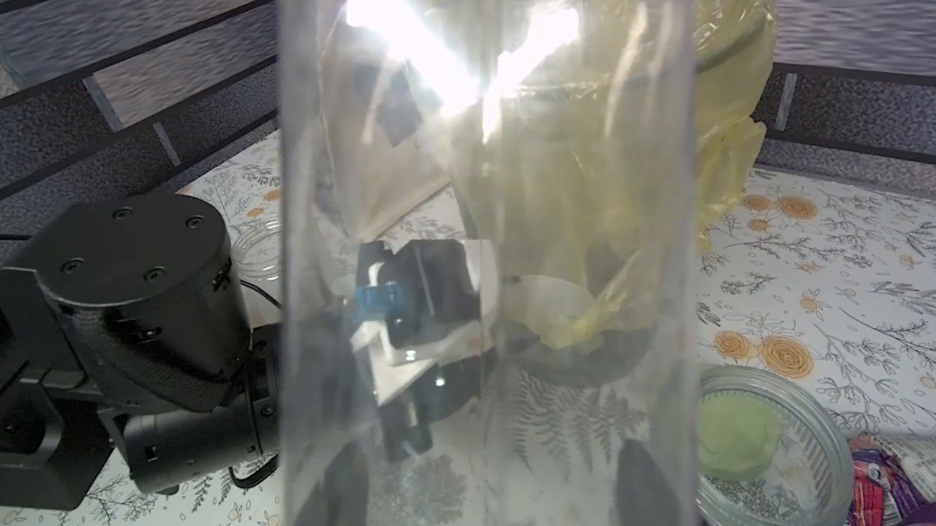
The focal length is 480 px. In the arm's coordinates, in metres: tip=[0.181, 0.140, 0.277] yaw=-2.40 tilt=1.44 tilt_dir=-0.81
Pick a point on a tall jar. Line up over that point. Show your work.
Tall jar: at (476, 469)
Where the gripper would land: (489, 469)
Error right in the image ≈ 0.004 m
Error up in the image ≈ -0.022 m
Image right, in the arm's axes = (cos(yaw), sin(yaw)) = (cos(-2.40), sin(-2.40)) = (-0.737, -0.675)
Image up, in the arm's axes = (-sin(yaw), cos(yaw)) = (0.675, -0.737)
Move = error right × image right + error up × image up = 0.004 × (-0.737, -0.675) + (-0.022) × (0.675, -0.737) = (-0.018, 0.014) m
Target = tip + move = (0.181, 0.140) + (-0.018, 0.014) = (0.163, 0.154) m
Length of the move = √((-0.018)² + 0.014²) = 0.023 m
Already lined up (within 0.02 m)? 0.023 ≥ 0.02, so no
